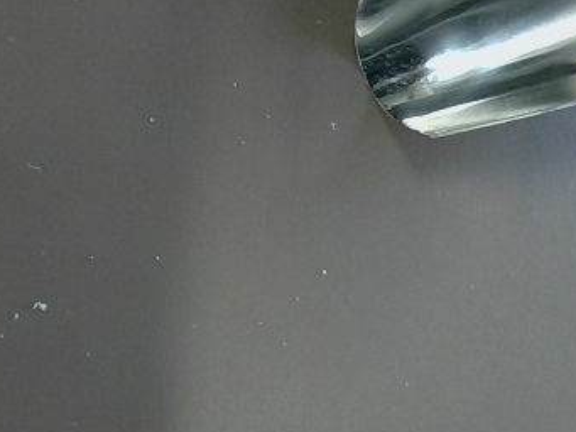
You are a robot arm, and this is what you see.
- Estimate the distance between the camera and the spot at 512,7. Answer in inches. Answer in a sentence.
- In camera coordinates, the spot at 512,7 has a depth of 12.0 inches.
- Distance of the spot at 203,139 from camera < 20 inches?
- Yes
- Estimate the distance between the camera and the spot at 26,127. Answer in inches. Answer in a sentence.
- In camera coordinates, the spot at 26,127 has a depth of 13.4 inches.
- Not the pixel distance, the real one: how far is the spot at 26,127 from the spot at 125,221? Answer in inches. Answer in a sentence.
- The estimated distance from the spot at 125,221 to the spot at 26,127 is 2.2 inches.
- Please estimate how far the spot at 512,7 lies from the spot at 22,289. Answer in inches. Answer in a sentence.
- As the crow flies, the spot at 512,7 to the spot at 22,289 is 9.2 inches.
- Estimate depth: the spot at 397,388. Answer in inches. Answer in a sentence.
- In this image, the depth of the spot at 397,388 is roughly 13.5 inches.
- What's the camera's distance to the spot at 271,424? Answer in inches. Answer in a sentence.
- Judging by eye, the spot at 271,424 is 13.6 inches from the camera.
